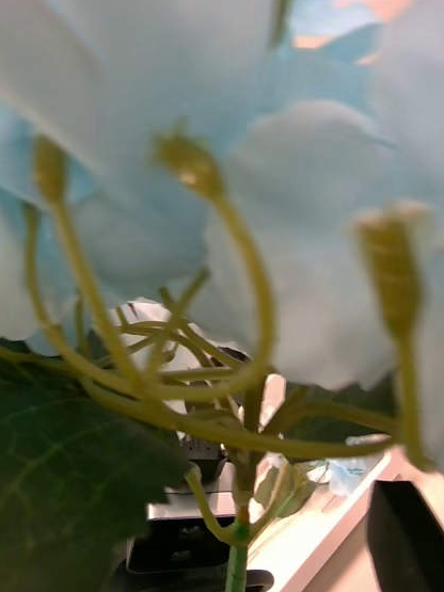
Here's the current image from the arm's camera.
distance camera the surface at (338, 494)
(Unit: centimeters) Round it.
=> 54 cm
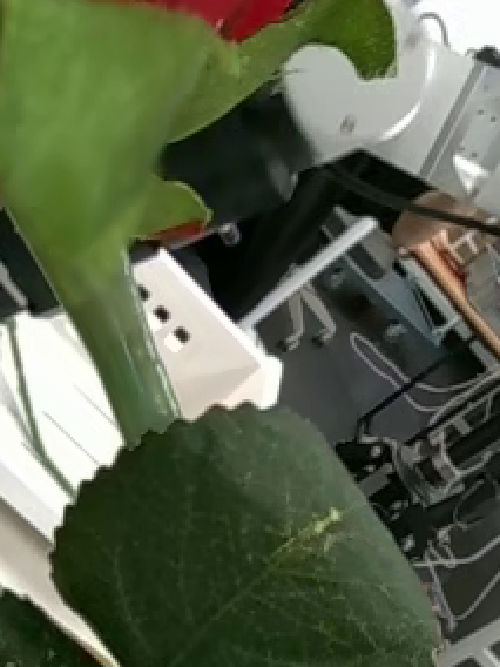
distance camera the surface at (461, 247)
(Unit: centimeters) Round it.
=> 325 cm
